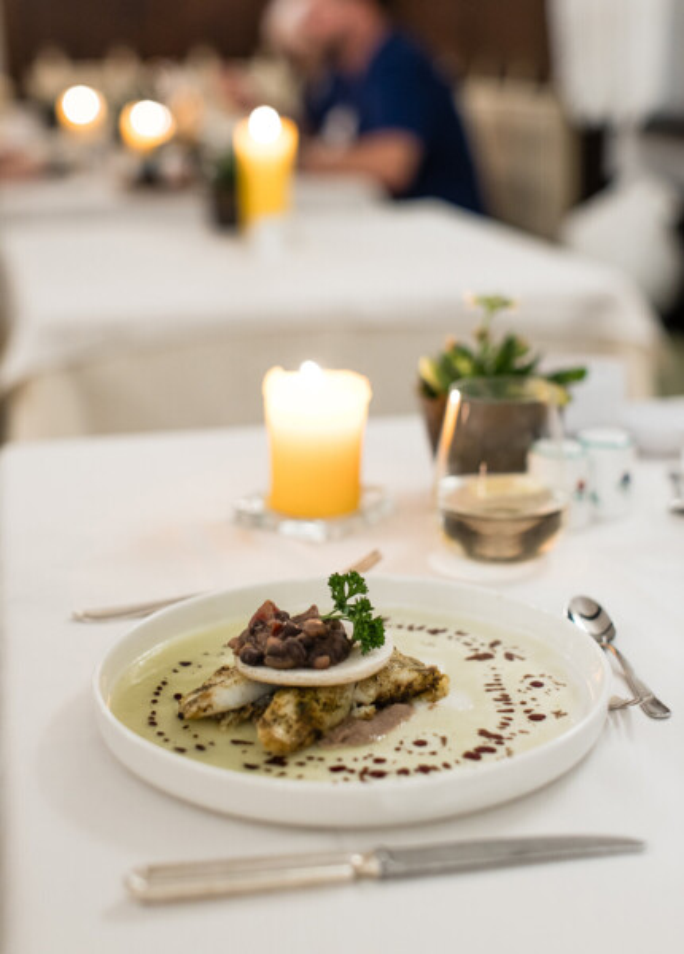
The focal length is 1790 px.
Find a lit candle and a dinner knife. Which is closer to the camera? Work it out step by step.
Lit candle: pixel (315, 439), depth ≈ 121.2 cm
Dinner knife: pixel (360, 864), depth ≈ 78.8 cm
Depths: 78.8 < 121.2
Answer: dinner knife
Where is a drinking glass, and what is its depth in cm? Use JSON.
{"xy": [498, 469], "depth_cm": 117.7}
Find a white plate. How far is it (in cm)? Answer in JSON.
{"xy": [385, 791], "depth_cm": 80.4}
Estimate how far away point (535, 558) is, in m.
1.13
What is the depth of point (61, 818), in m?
0.83
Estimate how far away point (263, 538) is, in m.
1.19
